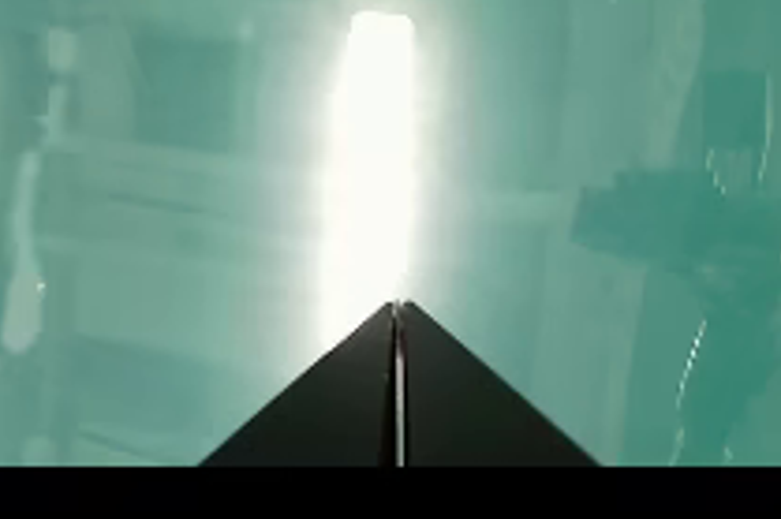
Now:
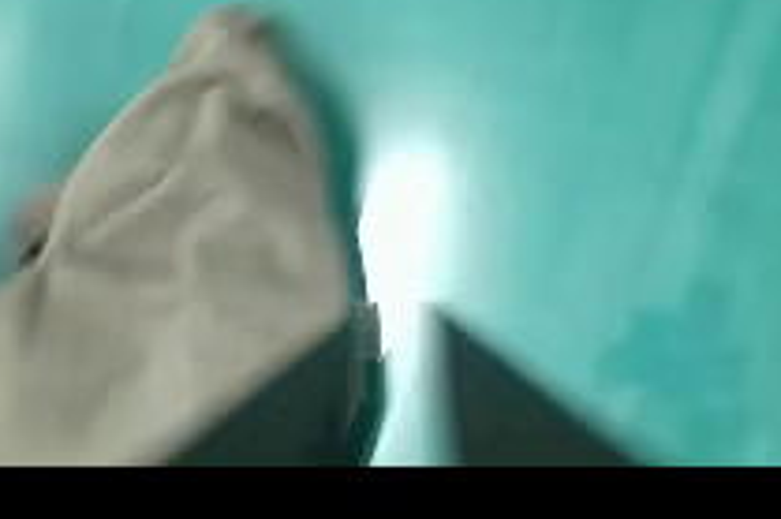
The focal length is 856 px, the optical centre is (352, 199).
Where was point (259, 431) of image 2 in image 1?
on the gripper
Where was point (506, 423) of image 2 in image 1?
on the gripper
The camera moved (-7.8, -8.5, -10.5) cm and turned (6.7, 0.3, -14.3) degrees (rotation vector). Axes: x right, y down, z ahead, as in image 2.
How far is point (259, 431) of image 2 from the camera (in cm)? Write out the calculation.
Match in image 1: it moves with the camera, so can't triangulate
Estimated depth ≈ 11.3 cm
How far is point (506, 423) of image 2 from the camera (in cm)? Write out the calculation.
Match in image 1: it moves with the camera, so can't triangulate
Estimated depth ≈ 11.5 cm
